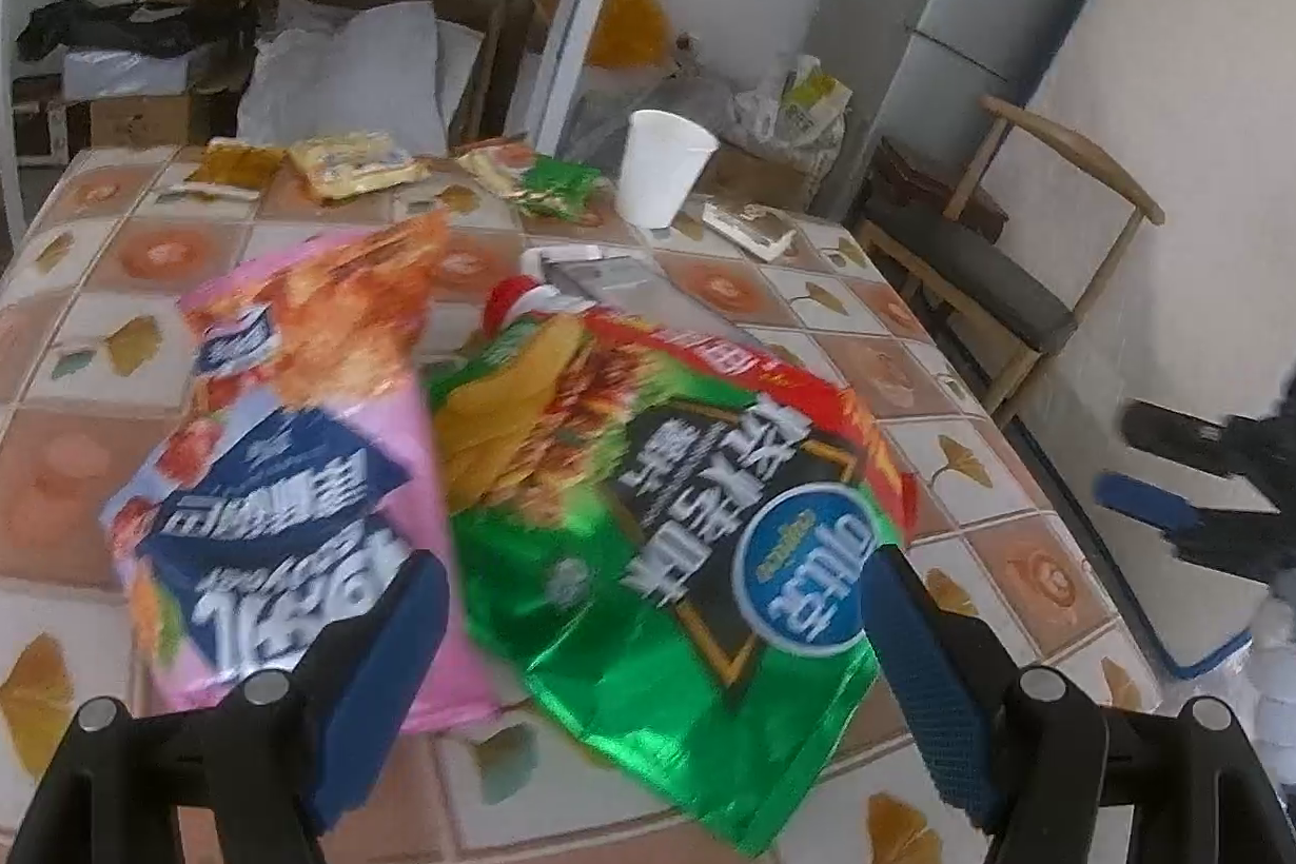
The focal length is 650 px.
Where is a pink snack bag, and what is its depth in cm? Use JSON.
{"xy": [283, 480], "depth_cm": 17.6}
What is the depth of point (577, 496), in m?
0.202
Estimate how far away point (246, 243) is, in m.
0.341
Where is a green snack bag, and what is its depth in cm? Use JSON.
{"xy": [654, 523], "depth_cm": 20.3}
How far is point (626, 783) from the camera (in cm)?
18.6
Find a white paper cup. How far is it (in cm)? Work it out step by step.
Position in the image: (663, 170)
Opposite edges: (623, 151), (692, 191)
Span in the image = √((692 − 623)² + (191 − 151)²) = 80 px
Real span ≈ 6.4 cm
Distance = focal length × real span / span in the image = 650 × 6.4 / 80 = 52.0 cm
